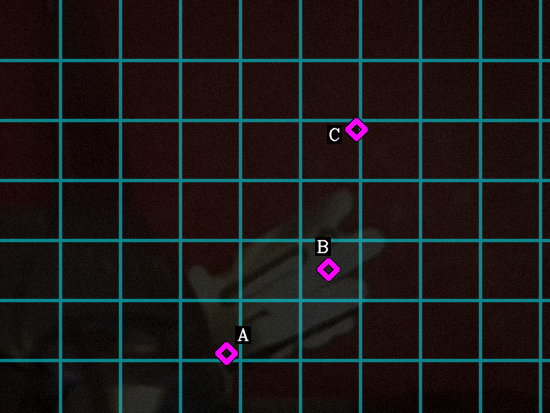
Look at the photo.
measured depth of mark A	7.0 cm
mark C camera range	8.0 cm
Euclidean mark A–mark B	1.7 cm
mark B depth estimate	7.5 cm
